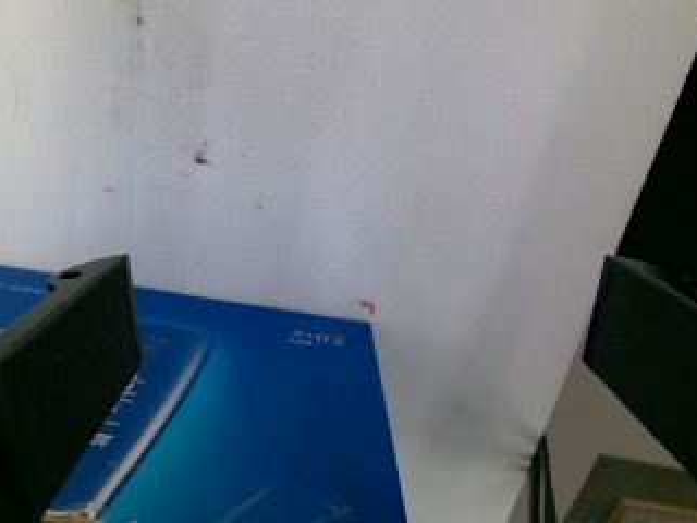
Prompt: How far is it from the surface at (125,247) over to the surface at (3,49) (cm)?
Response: It comes to 11.9 cm.

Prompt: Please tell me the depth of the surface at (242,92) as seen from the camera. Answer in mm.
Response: Estimated at 248 mm.

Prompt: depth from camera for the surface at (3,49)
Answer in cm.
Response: Close to 23.2 cm.

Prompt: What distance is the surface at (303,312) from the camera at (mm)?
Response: 294 mm from the camera.

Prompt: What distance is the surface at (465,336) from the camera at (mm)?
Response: It's 308 mm away.

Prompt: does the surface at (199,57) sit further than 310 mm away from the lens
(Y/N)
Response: N

